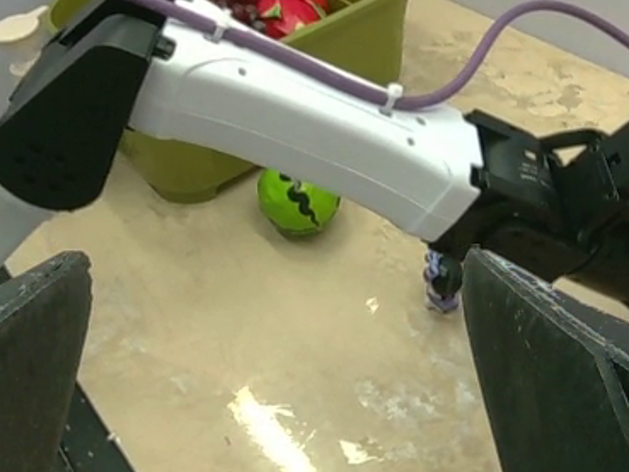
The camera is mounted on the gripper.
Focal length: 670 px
what is distance of the green ball at (300, 203) to the camera
Reply in plain English. -> As far as I can tell, the green ball at (300, 203) is 0.633 m from the camera.
Determine whether the spot at (628, 169) is positioned farther from the camera than the spot at (282, 408). (yes/no) -> no
How far does the spot at (508, 278) lie from the point of view of this shot? Reply in plain English. -> In this image, the depth of the spot at (508, 278) is roughly 0.126 m.
how far is it the green ball at (300, 203) to the spot at (62, 321)
Reply in plain English. -> Going straight from the green ball at (300, 203) to the spot at (62, 321) covers 0.507 m.
I'd like to know which is nearer the camera: the spot at (98, 435) or the spot at (213, 92). Reply in plain English. -> Comparing the spot at (98, 435) with the spot at (213, 92), the nearer to the camera is the spot at (213, 92).
What's the camera's distance to the spot at (208, 307)? Reply in plain English. -> The estimated depth of the spot at (208, 307) from the camera is 0.636 m.
